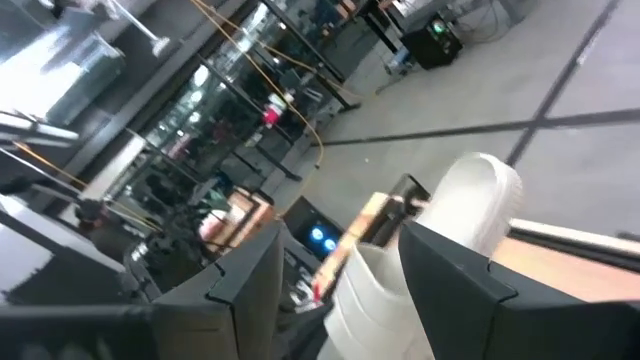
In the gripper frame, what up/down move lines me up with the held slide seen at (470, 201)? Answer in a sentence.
Move 0.052 m down.

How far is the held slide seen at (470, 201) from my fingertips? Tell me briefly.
Close to 0.181 m.

